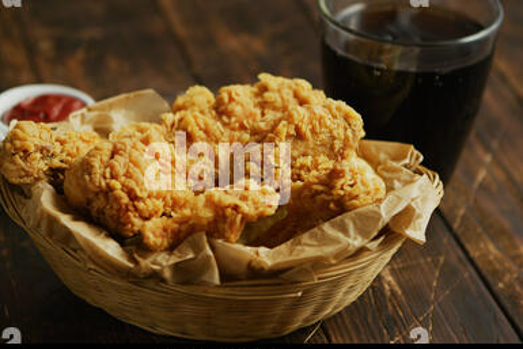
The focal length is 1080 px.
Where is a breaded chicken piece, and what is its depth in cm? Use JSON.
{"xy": [295, 125], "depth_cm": 50.8}
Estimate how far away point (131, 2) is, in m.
0.812
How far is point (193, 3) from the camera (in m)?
0.816
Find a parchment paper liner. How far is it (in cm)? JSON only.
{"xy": [222, 253], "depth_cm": 46.9}
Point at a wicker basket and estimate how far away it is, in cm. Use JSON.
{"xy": [212, 302], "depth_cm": 46.7}
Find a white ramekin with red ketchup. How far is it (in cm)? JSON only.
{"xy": [37, 103], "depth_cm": 63.9}
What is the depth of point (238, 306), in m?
0.473
